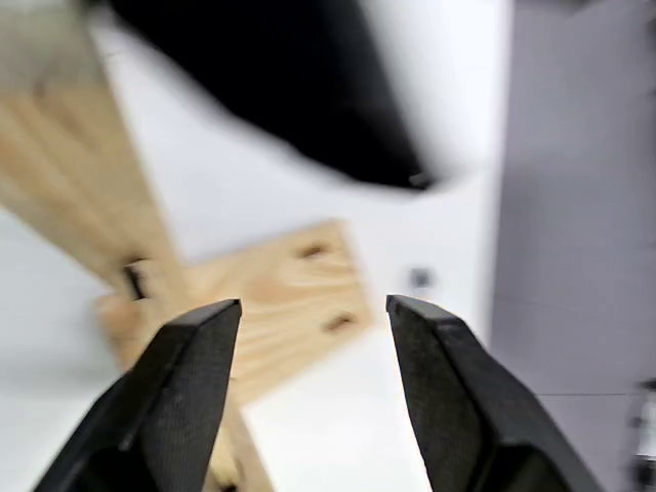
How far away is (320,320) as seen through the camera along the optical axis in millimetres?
324

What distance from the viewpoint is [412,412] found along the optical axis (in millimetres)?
82

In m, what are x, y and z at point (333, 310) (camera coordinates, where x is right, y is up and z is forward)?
(0.010, -0.043, 0.331)

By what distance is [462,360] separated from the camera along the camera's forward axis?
0.06m

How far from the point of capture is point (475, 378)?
6.0 cm

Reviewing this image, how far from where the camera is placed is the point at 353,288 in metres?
0.34

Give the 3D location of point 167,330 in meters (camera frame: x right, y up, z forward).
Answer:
(-0.036, -0.014, 0.071)

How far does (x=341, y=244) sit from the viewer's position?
34.2 cm

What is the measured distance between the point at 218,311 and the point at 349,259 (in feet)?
0.87

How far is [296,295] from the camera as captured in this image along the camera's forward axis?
31.4cm

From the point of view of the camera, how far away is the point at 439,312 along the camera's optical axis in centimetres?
7.8

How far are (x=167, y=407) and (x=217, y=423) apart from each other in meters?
0.03

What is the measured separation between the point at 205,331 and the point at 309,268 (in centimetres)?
24.8

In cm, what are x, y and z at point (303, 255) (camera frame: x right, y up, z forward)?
(-2.2, 1.4, 32.2)

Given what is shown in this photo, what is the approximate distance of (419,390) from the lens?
7.7cm

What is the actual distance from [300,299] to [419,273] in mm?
166
